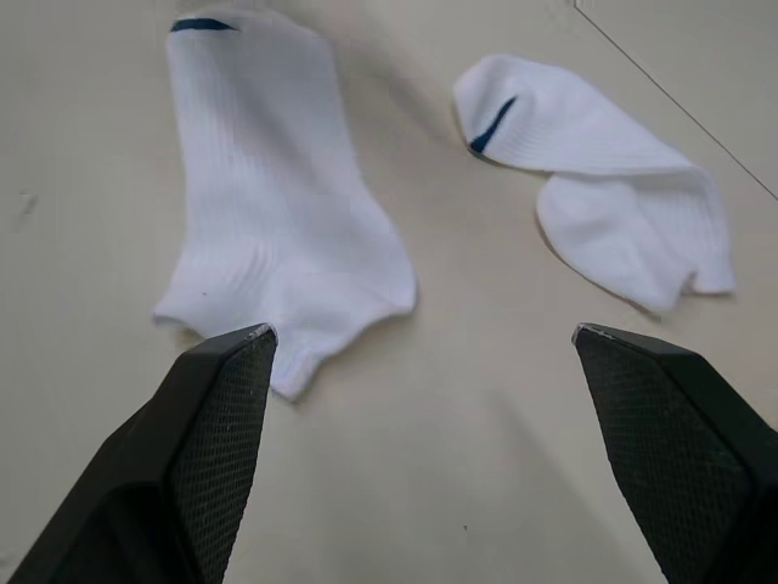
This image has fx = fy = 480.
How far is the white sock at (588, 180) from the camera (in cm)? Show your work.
Physical span ~ 17.4 cm
Edge pixels: (457, 82), (732, 289)
Span in the image = sqrt((732 - 457)**2 + (289 - 82)**2) = 344 px
Depth = focal length * physical span / span in the image = 480 * 17.4 / 344 = 24.3 cm
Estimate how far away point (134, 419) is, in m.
0.07
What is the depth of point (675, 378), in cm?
7.0
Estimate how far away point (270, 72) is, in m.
0.24
